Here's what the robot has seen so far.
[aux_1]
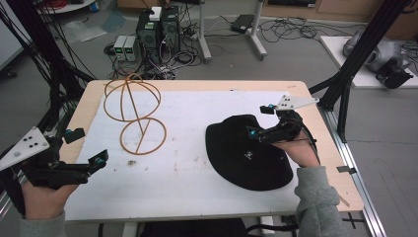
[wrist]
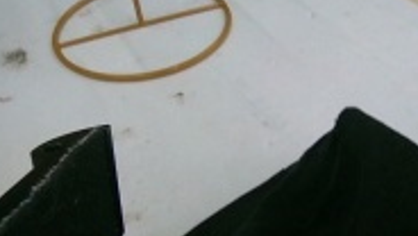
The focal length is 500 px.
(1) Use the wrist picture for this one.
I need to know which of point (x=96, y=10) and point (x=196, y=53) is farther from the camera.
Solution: point (x=96, y=10)
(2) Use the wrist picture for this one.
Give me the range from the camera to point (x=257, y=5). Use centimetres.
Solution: 47.7 centimetres
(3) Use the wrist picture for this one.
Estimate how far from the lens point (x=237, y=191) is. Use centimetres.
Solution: 31.8 centimetres
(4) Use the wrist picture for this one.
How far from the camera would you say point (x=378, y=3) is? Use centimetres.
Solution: 46.2 centimetres
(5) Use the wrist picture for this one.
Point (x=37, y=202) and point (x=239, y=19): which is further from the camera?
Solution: point (x=239, y=19)
